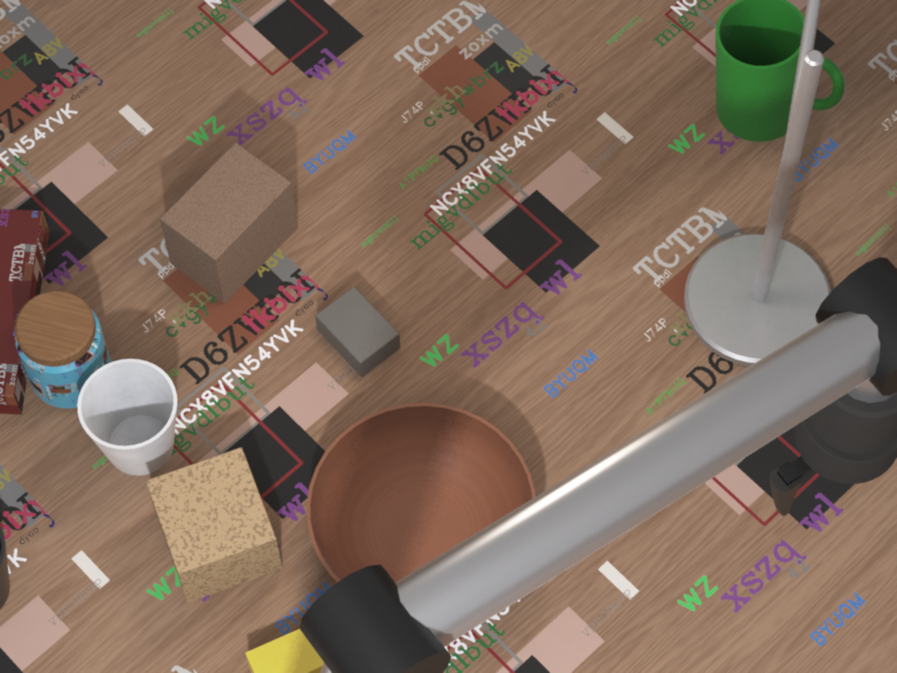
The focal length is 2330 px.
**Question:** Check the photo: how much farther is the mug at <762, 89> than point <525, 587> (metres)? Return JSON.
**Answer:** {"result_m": 0.53}

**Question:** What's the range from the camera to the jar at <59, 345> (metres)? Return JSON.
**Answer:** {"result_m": 1.94}

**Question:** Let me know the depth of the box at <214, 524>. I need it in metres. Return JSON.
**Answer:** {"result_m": 1.90}

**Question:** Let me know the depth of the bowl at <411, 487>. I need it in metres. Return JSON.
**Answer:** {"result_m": 1.98}

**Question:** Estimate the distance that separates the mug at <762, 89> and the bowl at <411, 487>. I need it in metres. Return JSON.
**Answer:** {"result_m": 0.45}

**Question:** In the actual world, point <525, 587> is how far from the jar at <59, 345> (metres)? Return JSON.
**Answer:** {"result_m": 0.64}

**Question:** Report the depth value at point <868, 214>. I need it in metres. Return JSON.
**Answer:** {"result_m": 2.10}

